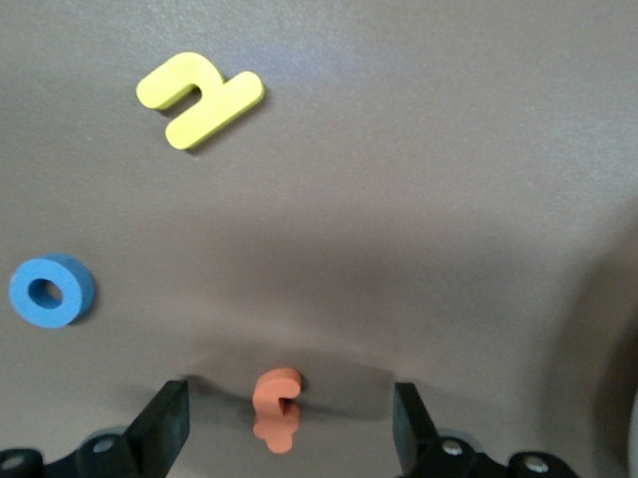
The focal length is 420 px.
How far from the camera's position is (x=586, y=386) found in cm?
15.0

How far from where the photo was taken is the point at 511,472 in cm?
9.9

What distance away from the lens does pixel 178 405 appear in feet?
0.46

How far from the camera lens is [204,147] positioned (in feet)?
0.45

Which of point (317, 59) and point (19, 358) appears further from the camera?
point (19, 358)

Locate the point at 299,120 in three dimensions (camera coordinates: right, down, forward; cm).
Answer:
(-0.6, -3.8, 13.4)

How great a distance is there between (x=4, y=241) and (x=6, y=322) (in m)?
0.03

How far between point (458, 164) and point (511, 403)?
0.09m

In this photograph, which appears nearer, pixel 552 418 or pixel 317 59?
pixel 317 59

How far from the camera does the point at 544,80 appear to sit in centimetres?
13.0

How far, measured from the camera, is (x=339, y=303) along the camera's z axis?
0.480 feet

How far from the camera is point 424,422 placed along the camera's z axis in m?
0.12

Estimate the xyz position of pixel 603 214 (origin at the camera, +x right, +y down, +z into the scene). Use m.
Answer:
(0.096, -0.008, 0.138)

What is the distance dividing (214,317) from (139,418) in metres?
0.04

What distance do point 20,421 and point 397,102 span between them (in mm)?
183

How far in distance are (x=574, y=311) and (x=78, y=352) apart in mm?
180

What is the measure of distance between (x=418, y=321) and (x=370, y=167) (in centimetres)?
5.7

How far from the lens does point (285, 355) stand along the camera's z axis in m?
0.15

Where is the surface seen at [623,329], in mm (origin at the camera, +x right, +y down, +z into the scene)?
(109, 33, 145)

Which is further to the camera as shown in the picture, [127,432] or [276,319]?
[276,319]

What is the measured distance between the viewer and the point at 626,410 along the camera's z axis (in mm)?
151
